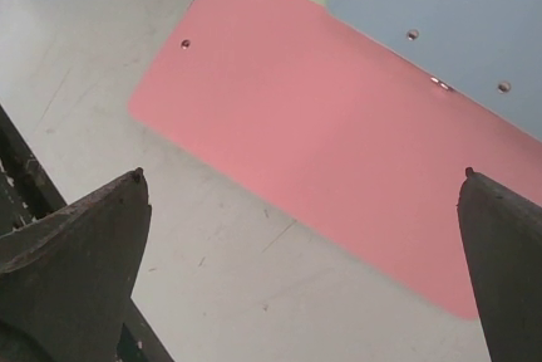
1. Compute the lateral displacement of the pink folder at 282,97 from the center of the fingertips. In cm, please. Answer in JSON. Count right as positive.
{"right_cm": -1.7}
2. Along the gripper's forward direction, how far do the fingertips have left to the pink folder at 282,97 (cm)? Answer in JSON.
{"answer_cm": 18.8}
